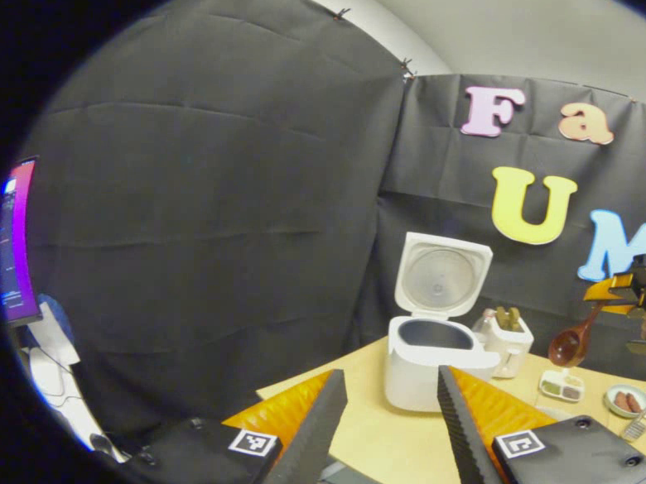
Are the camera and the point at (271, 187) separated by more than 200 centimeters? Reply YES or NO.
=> NO.
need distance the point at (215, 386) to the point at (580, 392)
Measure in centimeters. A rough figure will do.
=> Close to 137 centimeters.
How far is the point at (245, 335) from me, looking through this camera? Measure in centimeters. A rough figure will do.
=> Roughly 99 centimeters.
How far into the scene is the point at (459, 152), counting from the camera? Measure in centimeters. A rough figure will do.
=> About 110 centimeters from the camera.
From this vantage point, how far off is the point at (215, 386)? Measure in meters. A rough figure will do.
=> Depth: 0.89 meters.
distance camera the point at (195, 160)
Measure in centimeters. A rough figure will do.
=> Looks like 71 centimeters.
